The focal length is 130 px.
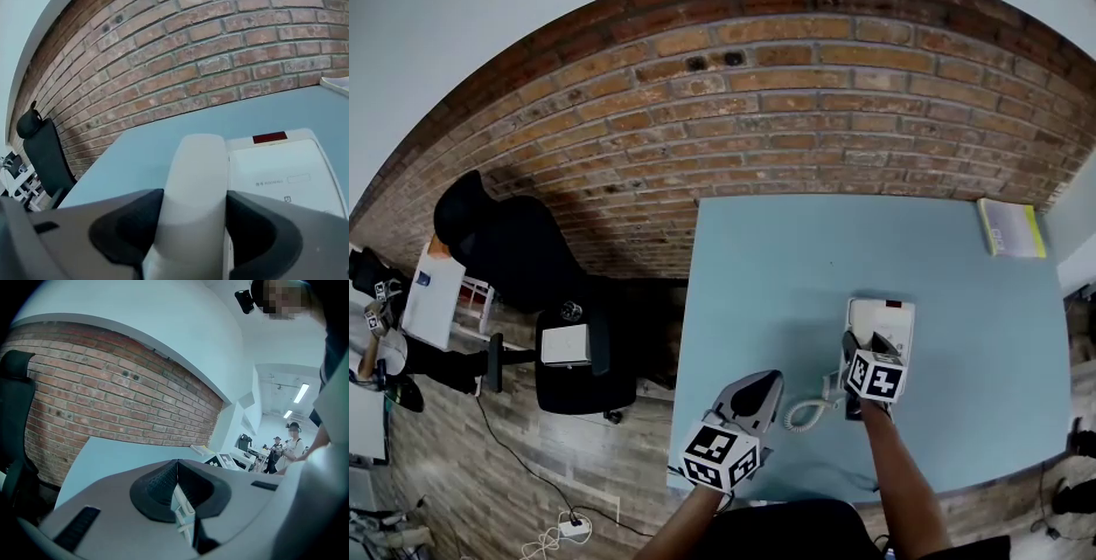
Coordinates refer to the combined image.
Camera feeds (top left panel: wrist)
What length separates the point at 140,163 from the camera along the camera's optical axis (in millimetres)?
343

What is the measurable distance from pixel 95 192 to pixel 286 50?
28.24 inches

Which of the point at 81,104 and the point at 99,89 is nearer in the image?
the point at 99,89

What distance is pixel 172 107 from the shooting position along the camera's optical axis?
1.650 ft

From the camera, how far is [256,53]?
0.308 meters

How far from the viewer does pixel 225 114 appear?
14.79 inches

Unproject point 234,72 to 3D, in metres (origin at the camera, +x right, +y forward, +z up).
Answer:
(0.199, 0.367, 0.228)

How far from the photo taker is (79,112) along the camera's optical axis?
2.178 feet

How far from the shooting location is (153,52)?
400 millimetres

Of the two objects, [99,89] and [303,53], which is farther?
[99,89]

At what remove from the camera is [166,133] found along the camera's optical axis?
0.425 metres

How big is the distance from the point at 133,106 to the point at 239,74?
44.9 cm

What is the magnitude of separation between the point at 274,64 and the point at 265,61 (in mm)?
34

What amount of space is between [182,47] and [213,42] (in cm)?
10.6

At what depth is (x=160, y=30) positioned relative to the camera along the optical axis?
35.1cm

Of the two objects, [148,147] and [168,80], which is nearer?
[148,147]

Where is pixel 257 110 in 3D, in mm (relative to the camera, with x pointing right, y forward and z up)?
(245, 323, 87)

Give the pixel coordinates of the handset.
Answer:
[195,171]
